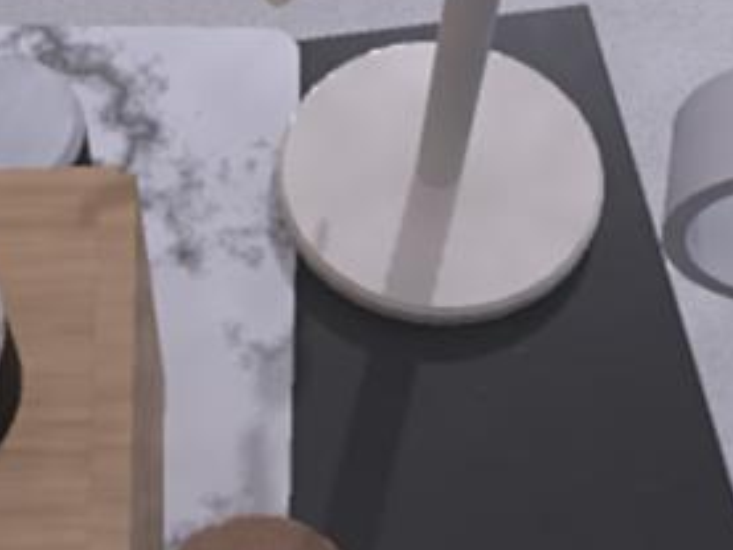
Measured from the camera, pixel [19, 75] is 24.1 in away.
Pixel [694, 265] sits 22.7 in from the camera.
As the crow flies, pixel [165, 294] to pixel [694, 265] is 9.6 in.
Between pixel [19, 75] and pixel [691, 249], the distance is 10.9 in.
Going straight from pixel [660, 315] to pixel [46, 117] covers 11.6 in.
